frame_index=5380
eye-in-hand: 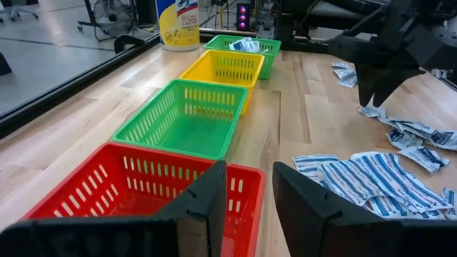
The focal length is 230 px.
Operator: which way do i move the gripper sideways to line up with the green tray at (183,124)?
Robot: left
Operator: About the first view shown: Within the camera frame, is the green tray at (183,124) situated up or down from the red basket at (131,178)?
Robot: up
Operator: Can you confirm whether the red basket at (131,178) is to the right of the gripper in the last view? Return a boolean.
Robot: False
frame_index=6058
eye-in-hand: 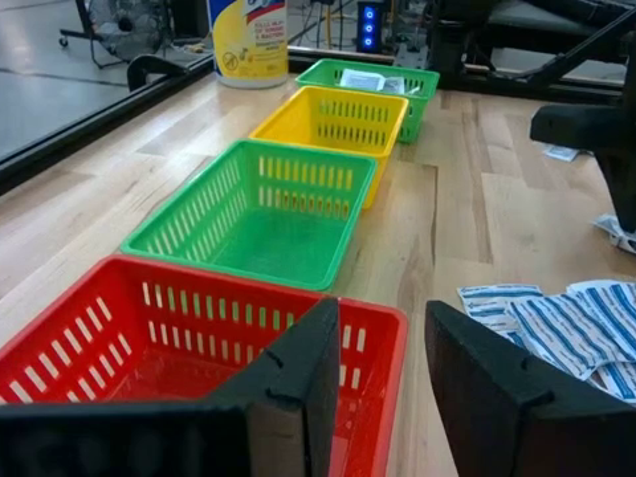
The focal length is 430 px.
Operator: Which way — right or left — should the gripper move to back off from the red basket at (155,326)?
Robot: right
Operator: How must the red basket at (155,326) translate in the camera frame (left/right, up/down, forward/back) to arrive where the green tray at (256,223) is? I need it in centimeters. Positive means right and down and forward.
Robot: (3.4, -6.7, 12.4)
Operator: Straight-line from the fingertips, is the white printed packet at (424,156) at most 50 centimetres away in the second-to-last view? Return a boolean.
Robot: True
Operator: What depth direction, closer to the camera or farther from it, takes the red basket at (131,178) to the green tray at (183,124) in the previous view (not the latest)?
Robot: farther
